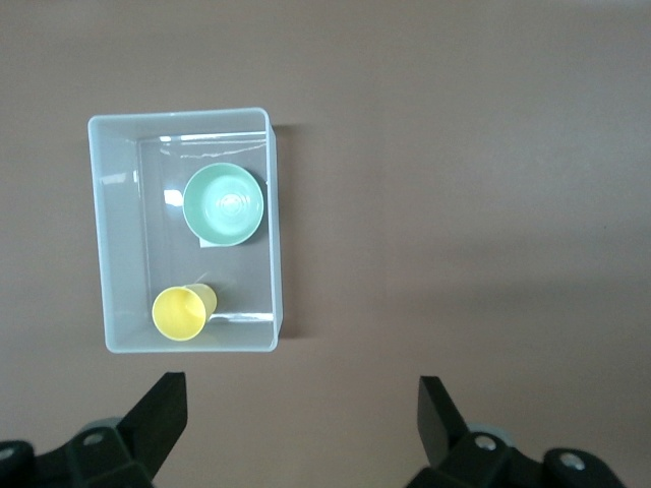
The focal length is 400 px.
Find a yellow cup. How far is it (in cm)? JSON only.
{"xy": [181, 310], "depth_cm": 56.1}
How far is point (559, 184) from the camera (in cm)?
59.0
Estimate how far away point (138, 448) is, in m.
0.114
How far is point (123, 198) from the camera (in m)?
0.583
